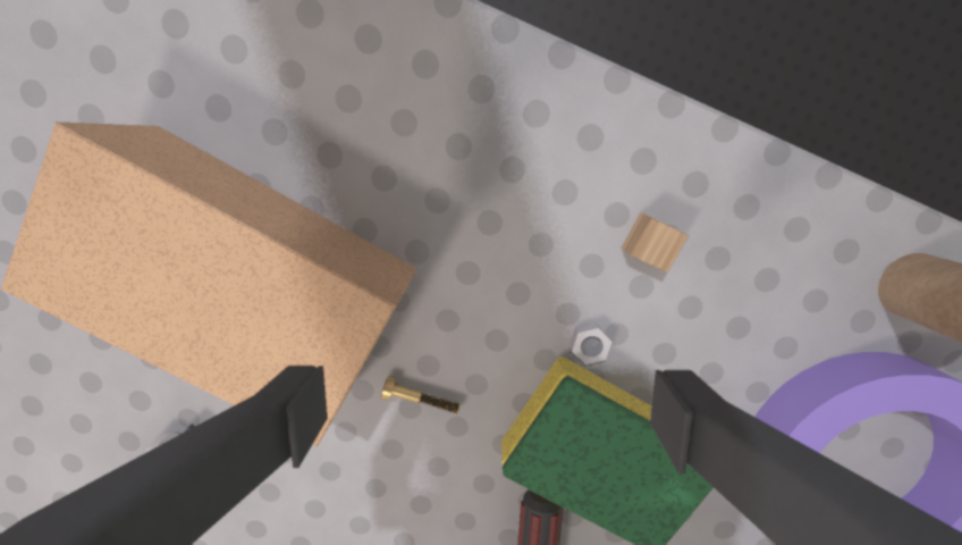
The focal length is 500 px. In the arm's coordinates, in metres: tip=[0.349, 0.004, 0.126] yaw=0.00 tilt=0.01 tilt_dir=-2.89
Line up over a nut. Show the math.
Nut: at (595, 352)
Spot straight below the gripper: (490, 292)
Offset right in the picture ≈ 0.049 m
Offset up in the picture ≈ -0.028 m
Picture right, in the arm's axes = (cos(yaw), sin(yaw)) = (cos(0.00), sin(0.00)) = (1.000, 0.000)
Picture up, in the arm's axes = (-sin(yaw), cos(yaw)) = (0.000, 1.000)
Move = offset right × picture right + offset up × picture up = 0.049 × (1.000, 0.000) + (-0.028) × (0.000, 1.000) = (0.049, -0.028) m
Goal = tip + move = (0.349, 0.004) + (0.049, -0.028) = (0.398, -0.024) m
Length of the move = √(0.049² + (-0.028)²) = 0.056 m
Already lined up (within 0.02 m)? 0.056 ≥ 0.02, so no
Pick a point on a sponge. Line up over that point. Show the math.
Sponge: at (599, 458)
Spot straight below the gripper: (490, 292)
Offset right in the picture ≈ 0.049 m
Offset up in the picture ≈ -0.068 m
Picture right, in the arm's axes = (cos(yaw), sin(yaw)) = (cos(0.00), sin(0.00)) = (1.000, 0.000)
Picture up, in the arm's axes = (-sin(yaw), cos(yaw)) = (0.000, 1.000)
Move = offset right × picture right + offset up × picture up = 0.049 × (1.000, 0.000) + (-0.068) × (0.000, 1.000) = (0.049, -0.068) m
Goal = tip + move = (0.349, 0.004) + (0.049, -0.068) = (0.398, -0.064) m
Length of the move = √(0.049² + (-0.068)²) = 0.084 m
Already lined up (within 0.02 m)? 0.084 ≥ 0.02, so no
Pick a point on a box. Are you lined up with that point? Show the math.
Box: at (197, 265)
Spot straight below the gripper: (490, 292)
Offset right in the picture ≈ -0.103 m
Offset up in the picture ≈ 0.025 m
Picture right, in the arm's axes = (cos(yaw), sin(yaw)) = (cos(0.00), sin(0.00)) = (1.000, 0.000)
Picture up, in the arm's axes = (-sin(yaw), cos(yaw)) = (0.000, 1.000)
Move = offset right × picture right + offset up × picture up = -0.103 × (1.000, 0.000) + 0.025 × (0.000, 1.000) = (-0.103, 0.025) m
Goal = tip + move = (0.349, 0.004) + (-0.103, 0.025) = (0.246, 0.029) m
Length of the move = √((-0.103)² + 0.025²) = 0.106 m
Lined up (within 0.02 m)? 0.106 ≥ 0.02, so no
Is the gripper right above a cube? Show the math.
Cube: at (654, 242)
Spot straight below the gripper: (490, 292)
Offset right in the picture ≈ 0.067 m
Offset up in the picture ≈ 0.028 m
Picture right, in the arm's axes = (cos(yaw), sin(yaw)) = (cos(0.00), sin(0.00)) = (1.000, 0.000)
Picture up, in the arm's axes = (-sin(yaw), cos(yaw)) = (0.000, 1.000)
Move = offset right × picture right + offset up × picture up = 0.067 × (1.000, 0.000) + 0.028 × (0.000, 1.000) = (0.067, 0.028) m
Goal = tip + move = (0.349, 0.004) + (0.067, 0.028) = (0.416, 0.032) m
Length of the move = √(0.067² + 0.028²) = 0.073 m
Lined up (within 0.02 m)? 0.073 ≥ 0.02, so no
